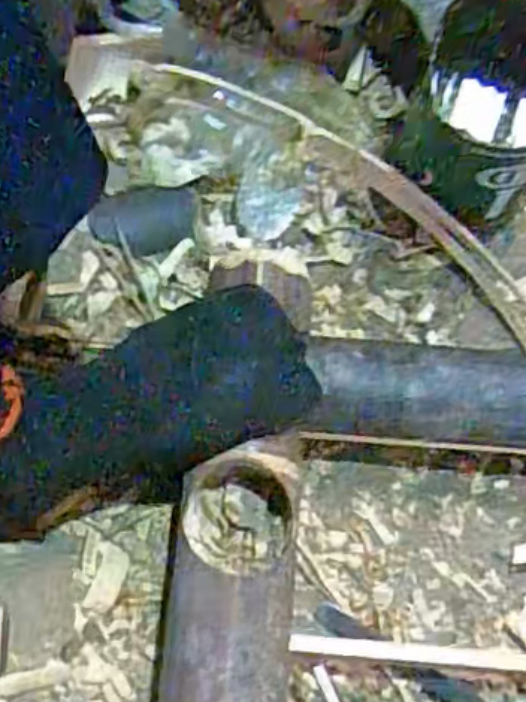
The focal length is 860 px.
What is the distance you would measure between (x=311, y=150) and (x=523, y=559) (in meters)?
0.30

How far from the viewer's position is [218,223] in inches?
23.18

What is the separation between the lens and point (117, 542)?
1.713 feet

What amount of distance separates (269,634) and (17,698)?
17.4 cm

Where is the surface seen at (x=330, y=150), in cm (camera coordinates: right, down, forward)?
(4.5, -13.2, 58.2)

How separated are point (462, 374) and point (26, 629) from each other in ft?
0.98

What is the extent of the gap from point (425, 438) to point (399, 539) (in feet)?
0.23

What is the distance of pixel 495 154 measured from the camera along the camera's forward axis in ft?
1.66

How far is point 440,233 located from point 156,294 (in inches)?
7.43

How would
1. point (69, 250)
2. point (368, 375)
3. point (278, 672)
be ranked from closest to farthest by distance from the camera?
point (278, 672) → point (368, 375) → point (69, 250)

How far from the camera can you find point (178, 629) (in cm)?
41.9

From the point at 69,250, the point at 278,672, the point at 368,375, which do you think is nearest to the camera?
the point at 278,672

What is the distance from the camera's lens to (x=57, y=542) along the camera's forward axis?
0.52 metres

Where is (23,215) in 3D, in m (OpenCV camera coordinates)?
(-0.106, -0.059, 0.384)

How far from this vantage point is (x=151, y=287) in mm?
574

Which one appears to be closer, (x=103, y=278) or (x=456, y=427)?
(x=456, y=427)

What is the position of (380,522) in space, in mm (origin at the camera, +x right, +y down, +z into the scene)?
(73, 106, 528)

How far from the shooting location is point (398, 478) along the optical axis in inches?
21.18

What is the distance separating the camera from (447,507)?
53.4 centimetres

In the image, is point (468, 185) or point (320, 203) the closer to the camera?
point (468, 185)

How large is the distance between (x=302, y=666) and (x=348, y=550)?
75 millimetres

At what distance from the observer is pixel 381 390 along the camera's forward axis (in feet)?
1.61
